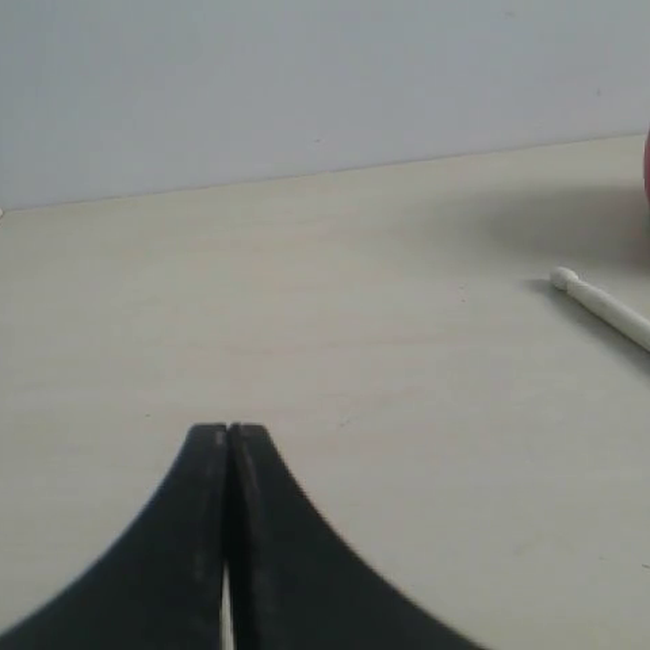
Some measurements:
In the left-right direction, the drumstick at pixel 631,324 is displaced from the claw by 24.0cm right.
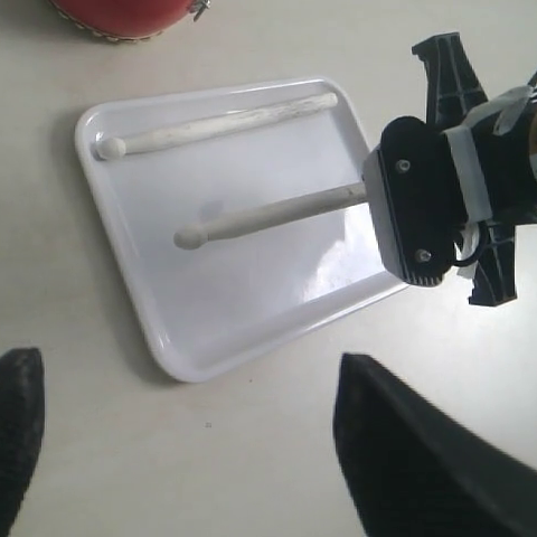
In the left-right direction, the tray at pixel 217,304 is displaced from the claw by 1.6cm right.
